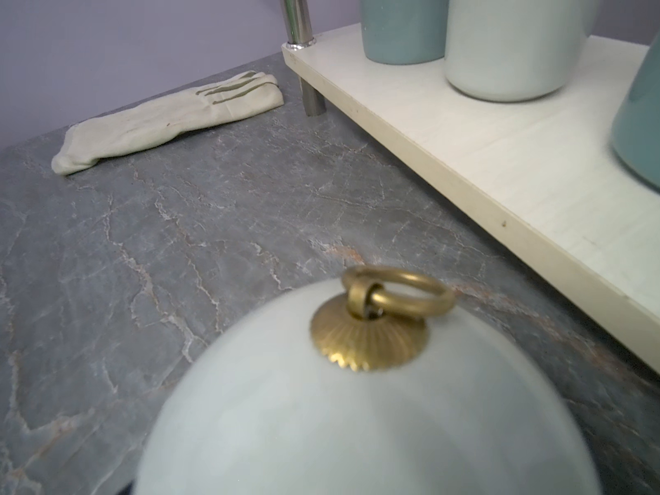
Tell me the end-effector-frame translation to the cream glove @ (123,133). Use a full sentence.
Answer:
The TCP reaches the cream glove @ (123,133) after a tool-frame translation of 267 millimetres to the left, 50 millimetres up and 264 millimetres forward.
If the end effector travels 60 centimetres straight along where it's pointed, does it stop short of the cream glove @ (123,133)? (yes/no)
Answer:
No
